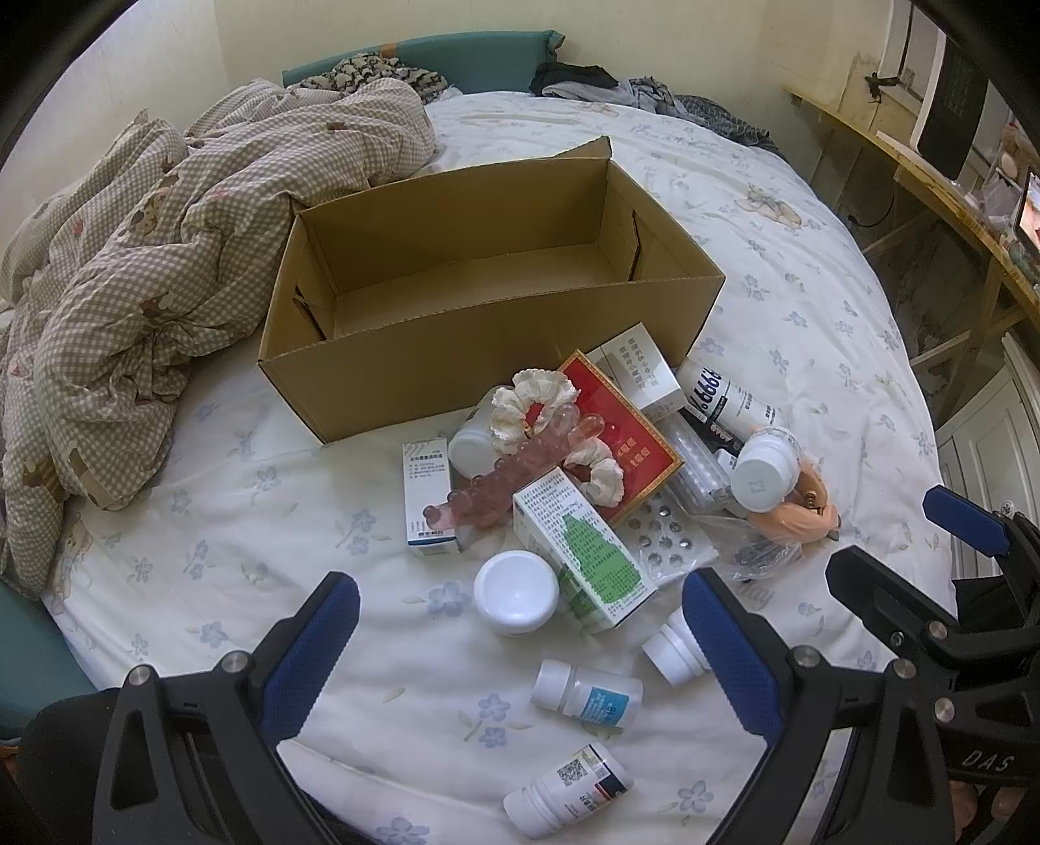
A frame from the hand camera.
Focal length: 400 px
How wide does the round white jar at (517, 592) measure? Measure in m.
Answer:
Around 0.038 m, I'd say.
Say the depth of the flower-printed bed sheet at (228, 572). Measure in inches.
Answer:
Depth: 8.4 in.
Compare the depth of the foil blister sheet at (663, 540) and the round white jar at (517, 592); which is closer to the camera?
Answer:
The nearer one is the round white jar.
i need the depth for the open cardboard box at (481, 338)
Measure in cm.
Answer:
Roughly 20.0 cm.
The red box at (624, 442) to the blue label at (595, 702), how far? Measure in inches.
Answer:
About 5.0 in.
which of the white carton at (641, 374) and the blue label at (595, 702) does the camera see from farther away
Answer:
The white carton is further away.
